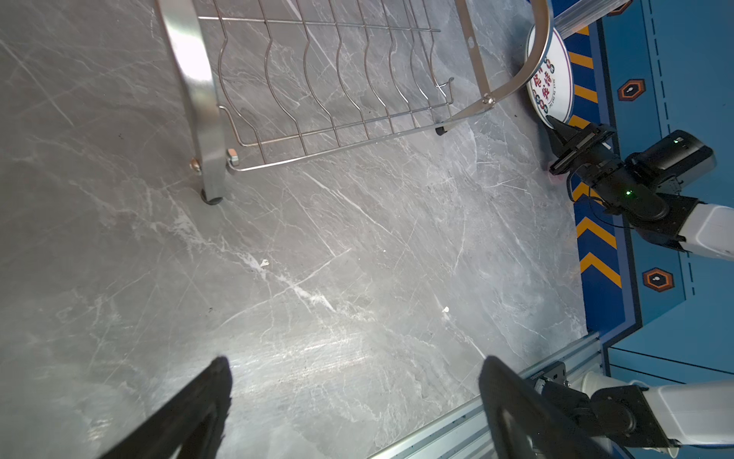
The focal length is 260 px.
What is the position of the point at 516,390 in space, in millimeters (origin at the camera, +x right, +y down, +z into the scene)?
(49, 48, 80)

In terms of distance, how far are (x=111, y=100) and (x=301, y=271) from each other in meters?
0.190

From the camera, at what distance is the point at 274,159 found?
24.7cm

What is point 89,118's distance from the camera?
0.181 metres

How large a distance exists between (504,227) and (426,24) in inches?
12.88

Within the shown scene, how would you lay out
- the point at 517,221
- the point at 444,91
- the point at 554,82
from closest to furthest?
the point at 444,91 → the point at 517,221 → the point at 554,82

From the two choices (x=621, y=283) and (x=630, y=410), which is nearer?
(x=630, y=410)

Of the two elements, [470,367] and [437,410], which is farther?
[470,367]

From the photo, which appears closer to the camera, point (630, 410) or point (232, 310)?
point (232, 310)

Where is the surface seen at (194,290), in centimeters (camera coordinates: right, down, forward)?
(-12.9, 4.8, 20.4)

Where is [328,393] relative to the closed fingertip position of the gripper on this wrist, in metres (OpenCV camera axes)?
(-0.028, 0.104, 0.160)

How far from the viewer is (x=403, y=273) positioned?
318 mm

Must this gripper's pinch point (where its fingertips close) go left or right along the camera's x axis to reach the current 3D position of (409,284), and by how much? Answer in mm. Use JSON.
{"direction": "right", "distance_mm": 65}

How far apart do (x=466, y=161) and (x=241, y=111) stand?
1.070ft

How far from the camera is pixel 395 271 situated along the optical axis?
0.311m

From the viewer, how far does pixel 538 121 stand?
0.548 m

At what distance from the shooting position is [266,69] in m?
0.247

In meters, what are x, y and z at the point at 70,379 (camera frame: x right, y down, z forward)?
(-0.185, 0.093, 0.166)

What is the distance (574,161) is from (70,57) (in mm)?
680

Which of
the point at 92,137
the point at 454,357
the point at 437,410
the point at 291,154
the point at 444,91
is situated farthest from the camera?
the point at 444,91

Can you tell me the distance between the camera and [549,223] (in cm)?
53.5

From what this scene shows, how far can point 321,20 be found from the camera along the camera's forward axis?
11.32 inches

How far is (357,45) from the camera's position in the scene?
0.311 metres

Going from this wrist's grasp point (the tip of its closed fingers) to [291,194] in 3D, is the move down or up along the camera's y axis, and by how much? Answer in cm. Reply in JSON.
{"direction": "up", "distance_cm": 7.9}

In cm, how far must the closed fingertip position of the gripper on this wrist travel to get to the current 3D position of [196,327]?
16.8

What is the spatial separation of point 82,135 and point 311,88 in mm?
188

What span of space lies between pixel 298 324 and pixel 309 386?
2.26 inches
